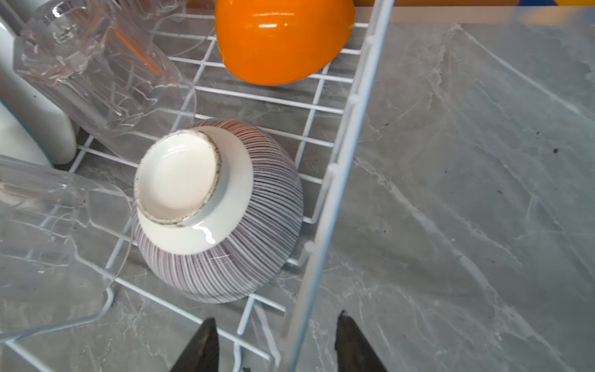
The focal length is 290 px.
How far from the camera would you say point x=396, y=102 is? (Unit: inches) approx. 9.1 in
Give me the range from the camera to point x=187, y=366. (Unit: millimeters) approx. 73 mm
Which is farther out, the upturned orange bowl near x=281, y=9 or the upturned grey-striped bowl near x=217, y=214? the upturned orange bowl
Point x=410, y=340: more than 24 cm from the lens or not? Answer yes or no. no
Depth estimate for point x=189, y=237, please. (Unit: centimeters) approx. 14.7 cm
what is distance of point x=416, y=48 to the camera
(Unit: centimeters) approx. 24.2 cm
